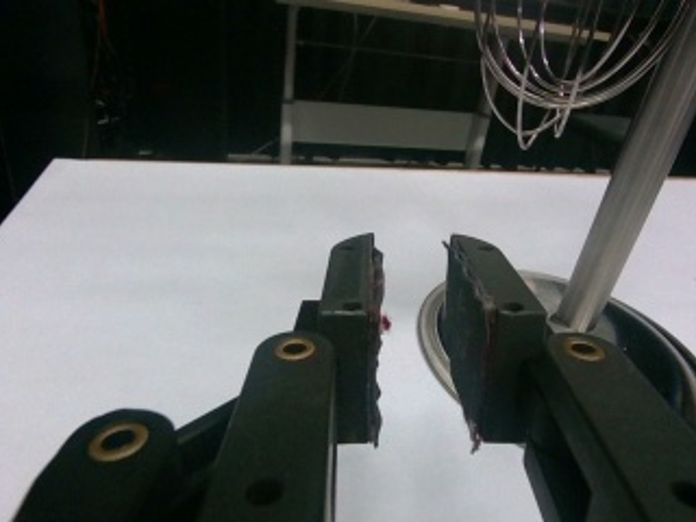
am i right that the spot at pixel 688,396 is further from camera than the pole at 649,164 Yes.
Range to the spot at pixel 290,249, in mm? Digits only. 301
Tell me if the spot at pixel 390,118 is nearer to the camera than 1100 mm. No.
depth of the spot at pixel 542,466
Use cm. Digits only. 7.1
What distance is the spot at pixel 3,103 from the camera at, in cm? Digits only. 124.5
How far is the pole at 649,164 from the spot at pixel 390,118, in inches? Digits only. 61.3
